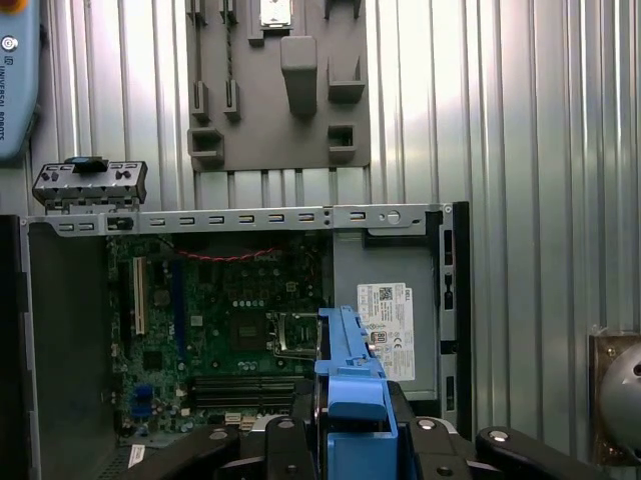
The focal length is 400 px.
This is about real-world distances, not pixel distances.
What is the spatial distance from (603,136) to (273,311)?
43.6cm

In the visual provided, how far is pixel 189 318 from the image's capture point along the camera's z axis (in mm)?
450

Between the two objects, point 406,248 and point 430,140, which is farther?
point 430,140

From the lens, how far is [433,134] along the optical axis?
460mm

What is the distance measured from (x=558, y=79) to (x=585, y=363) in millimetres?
338

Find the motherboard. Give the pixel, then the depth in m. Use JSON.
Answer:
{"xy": [231, 331], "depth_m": 0.449}

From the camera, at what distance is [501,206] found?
1.516 feet

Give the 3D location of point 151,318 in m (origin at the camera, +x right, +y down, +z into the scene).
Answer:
(-0.192, 0.083, 0.448)

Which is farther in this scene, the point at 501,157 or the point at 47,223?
the point at 501,157

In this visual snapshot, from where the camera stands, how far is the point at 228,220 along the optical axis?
290mm

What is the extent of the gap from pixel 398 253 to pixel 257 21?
1.040ft

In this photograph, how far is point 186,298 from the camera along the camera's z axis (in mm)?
449

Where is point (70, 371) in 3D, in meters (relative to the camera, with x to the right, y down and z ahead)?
(-0.228, 0.115, 0.358)

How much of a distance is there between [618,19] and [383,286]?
44.9 cm

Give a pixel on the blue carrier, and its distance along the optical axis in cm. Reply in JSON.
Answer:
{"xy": [351, 371], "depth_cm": 14.2}

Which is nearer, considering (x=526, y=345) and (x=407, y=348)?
(x=407, y=348)

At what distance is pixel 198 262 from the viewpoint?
1.469 feet

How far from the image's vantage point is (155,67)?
1.492 feet

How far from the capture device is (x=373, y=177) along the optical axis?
46.0 centimetres
